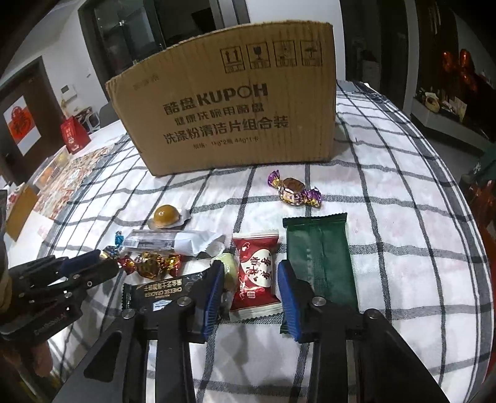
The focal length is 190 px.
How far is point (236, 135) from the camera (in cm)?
18.1
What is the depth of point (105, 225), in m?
0.20
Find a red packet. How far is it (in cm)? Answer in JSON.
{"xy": [254, 300], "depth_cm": 11.2}
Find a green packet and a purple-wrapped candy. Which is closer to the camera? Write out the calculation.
Green packet: at (317, 251), depth ≈ 12.7 cm
Purple-wrapped candy: at (293, 192), depth ≈ 16.5 cm
Compare the depths: 12.7 < 16.5
Answer: green packet
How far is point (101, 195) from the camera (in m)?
0.26
